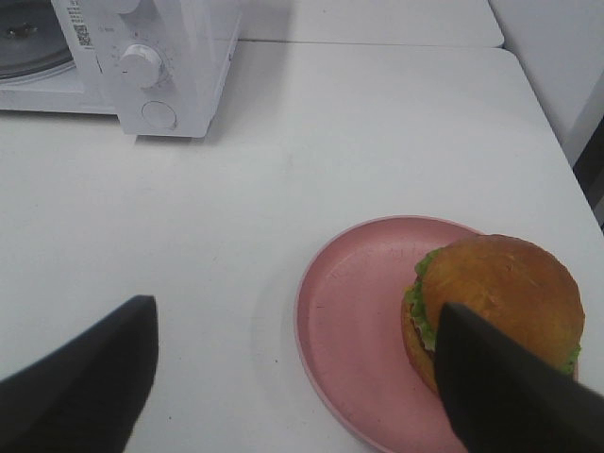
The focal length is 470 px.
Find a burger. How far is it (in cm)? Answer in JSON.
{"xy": [500, 293], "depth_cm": 29.2}
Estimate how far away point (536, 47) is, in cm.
62.5
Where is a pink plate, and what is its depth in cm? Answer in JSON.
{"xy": [354, 322], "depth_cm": 37.9}
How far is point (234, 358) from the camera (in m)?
0.37
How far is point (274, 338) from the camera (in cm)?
37.8
